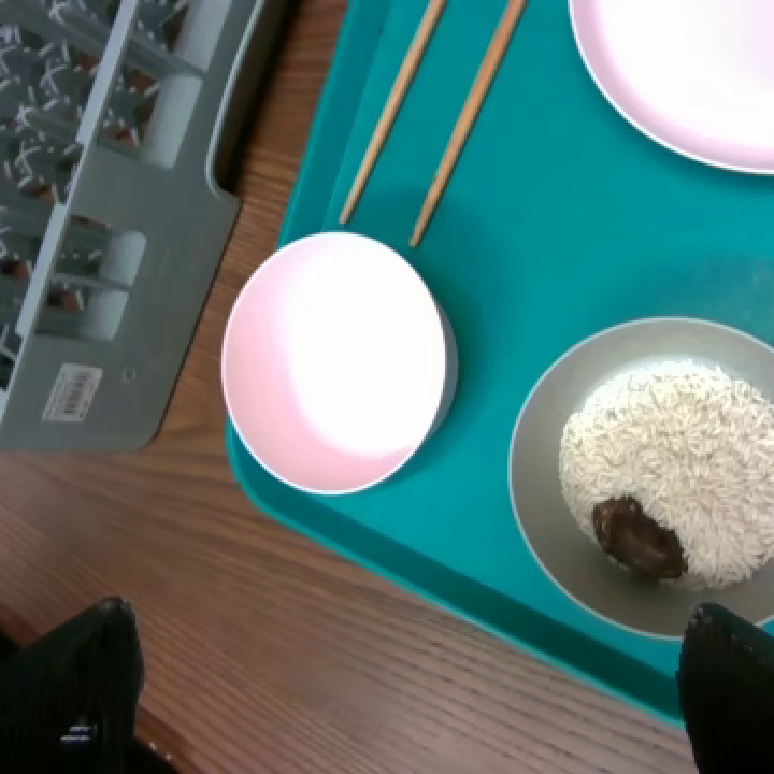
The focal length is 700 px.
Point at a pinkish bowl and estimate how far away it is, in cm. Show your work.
Location: (338, 347)
Edge pixels: (251, 280), (417, 446)
Span in pixels = √((417 − 251)² + (446 − 280)²) = 235 px
Physical span ≈ 11.3 cm
Depth = focal length × physical span ÷ span in pixels = 700 × 11.3 ÷ 235 = 33.7 cm
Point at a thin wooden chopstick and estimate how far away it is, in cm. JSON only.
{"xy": [502, 50], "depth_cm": 33.1}
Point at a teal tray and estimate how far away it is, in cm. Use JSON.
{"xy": [592, 235], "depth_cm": 31.5}
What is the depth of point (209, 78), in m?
0.349
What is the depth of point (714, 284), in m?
0.293
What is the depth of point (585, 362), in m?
0.285
